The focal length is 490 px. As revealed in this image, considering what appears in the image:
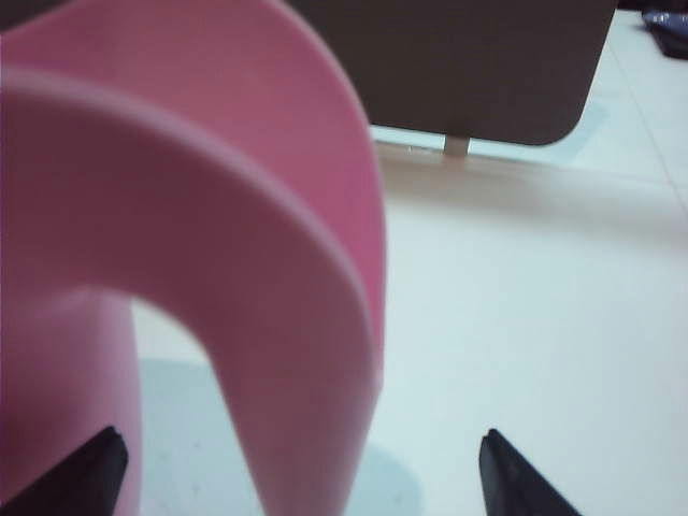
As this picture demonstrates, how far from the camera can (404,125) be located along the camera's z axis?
47.9cm

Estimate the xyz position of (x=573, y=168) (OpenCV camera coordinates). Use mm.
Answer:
(217, -86, 477)

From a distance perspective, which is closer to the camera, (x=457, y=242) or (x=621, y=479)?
(x=621, y=479)

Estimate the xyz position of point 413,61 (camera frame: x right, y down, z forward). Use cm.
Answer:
(5.6, -17.4, 43.8)

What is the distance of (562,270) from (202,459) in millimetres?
271

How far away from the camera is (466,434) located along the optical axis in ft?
0.833

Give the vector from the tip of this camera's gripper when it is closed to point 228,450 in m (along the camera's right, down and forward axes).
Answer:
(-0.051, 0.059, 0.148)

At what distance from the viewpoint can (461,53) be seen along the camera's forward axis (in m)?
0.423

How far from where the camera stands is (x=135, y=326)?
0.305 meters

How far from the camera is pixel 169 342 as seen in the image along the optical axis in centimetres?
29.6

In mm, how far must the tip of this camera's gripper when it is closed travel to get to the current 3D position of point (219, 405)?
185

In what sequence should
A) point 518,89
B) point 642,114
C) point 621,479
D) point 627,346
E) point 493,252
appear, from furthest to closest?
point 642,114 > point 518,89 > point 493,252 > point 627,346 > point 621,479

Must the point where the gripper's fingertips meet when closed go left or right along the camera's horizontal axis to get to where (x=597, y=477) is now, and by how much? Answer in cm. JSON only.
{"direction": "right", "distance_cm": 12.9}

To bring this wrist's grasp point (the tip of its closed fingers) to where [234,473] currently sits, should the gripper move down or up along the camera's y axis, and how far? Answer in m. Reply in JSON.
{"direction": "down", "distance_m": 0.067}

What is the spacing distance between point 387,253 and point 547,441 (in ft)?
0.548

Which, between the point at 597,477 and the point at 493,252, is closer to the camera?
the point at 597,477

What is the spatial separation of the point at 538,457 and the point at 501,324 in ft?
0.294

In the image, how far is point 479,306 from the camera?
1.071 ft

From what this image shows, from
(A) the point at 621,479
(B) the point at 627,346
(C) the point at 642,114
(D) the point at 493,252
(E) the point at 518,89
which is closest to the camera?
(A) the point at 621,479

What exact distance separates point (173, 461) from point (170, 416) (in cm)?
2.6

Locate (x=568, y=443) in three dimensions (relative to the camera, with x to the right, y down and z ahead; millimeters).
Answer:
(112, 96, 252)

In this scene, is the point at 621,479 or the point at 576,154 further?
the point at 576,154

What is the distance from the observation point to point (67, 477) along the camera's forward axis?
0.263ft

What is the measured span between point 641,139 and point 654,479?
410 mm

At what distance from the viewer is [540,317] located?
0.321 metres

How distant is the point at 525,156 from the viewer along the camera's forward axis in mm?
494

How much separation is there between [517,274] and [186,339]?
0.230 metres
